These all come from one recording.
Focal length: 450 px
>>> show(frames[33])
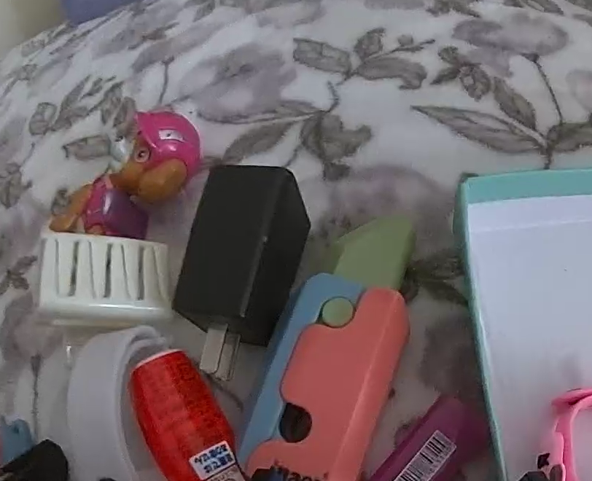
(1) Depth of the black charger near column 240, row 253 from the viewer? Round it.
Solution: 0.14 meters
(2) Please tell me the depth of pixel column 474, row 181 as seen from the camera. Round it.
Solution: 0.14 meters
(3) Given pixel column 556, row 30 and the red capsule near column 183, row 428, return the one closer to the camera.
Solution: the red capsule near column 183, row 428
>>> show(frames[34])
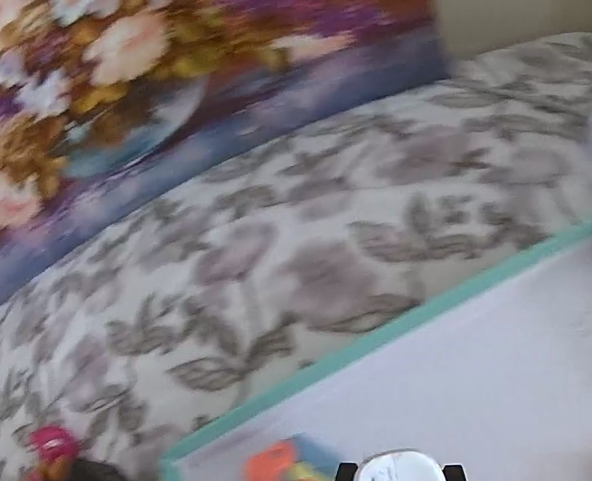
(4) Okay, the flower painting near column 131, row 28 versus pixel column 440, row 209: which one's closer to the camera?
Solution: pixel column 440, row 209
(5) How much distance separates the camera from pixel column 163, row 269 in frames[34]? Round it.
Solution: 0.37 meters
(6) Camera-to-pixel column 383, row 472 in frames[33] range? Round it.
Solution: 0.12 meters
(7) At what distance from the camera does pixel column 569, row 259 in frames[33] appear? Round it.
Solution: 0.15 meters
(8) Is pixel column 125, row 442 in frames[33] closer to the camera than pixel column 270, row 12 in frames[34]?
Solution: yep
